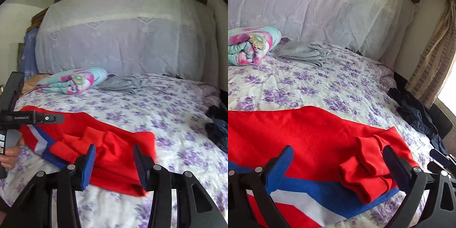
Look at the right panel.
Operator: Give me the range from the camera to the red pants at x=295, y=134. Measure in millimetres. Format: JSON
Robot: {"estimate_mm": 159}
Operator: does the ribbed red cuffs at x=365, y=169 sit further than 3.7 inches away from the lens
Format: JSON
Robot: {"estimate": true}
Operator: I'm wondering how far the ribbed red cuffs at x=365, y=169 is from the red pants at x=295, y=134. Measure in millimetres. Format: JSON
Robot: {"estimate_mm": 118}
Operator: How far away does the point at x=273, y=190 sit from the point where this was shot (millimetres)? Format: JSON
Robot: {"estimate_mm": 57}
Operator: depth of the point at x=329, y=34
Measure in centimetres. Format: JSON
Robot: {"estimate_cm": 61.3}
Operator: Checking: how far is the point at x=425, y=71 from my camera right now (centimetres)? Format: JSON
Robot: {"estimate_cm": 64.0}
